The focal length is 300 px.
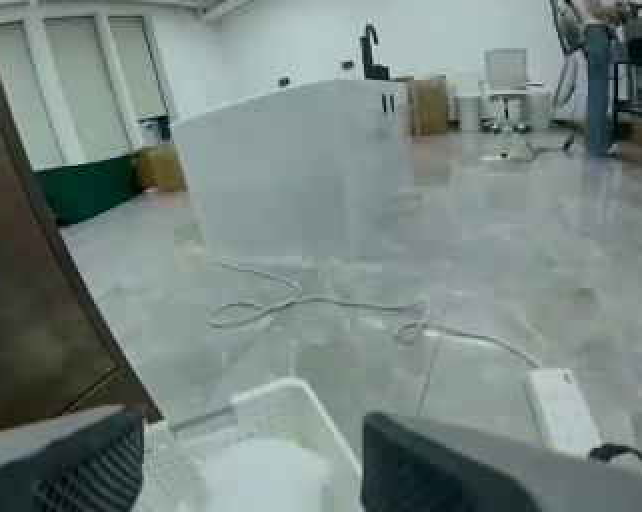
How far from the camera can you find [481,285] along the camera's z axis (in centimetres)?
82.3

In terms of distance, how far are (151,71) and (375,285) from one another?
487.8 centimetres

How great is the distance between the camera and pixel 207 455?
0.308 m

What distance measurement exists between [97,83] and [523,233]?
15.328ft

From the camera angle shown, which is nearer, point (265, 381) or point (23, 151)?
point (23, 151)

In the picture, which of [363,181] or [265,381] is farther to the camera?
[363,181]

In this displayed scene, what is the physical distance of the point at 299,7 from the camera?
13.089 feet

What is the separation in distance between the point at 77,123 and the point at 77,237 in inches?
79.07

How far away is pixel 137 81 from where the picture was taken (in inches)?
139.56

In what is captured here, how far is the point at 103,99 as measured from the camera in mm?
3119

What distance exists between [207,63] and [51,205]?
3.667 m

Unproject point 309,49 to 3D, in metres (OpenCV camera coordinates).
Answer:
(-0.058, -3.246, 4.308)

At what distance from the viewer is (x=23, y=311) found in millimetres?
246

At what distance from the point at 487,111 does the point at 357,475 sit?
441.0cm

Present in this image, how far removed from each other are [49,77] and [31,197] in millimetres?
3993

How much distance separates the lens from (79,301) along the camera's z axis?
12.33 inches

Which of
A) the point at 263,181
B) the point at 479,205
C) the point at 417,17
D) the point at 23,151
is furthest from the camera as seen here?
the point at 417,17

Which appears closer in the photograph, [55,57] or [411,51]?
[55,57]

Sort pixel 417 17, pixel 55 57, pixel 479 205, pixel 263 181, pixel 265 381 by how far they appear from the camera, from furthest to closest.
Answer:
pixel 417 17
pixel 55 57
pixel 479 205
pixel 263 181
pixel 265 381

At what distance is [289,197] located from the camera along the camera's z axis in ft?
3.315

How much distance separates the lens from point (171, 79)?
3.901 m

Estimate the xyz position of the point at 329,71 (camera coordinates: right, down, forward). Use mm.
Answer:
(224, -2860, 4388)

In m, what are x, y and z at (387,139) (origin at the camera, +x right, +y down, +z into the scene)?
(0.322, -0.545, 1.411)
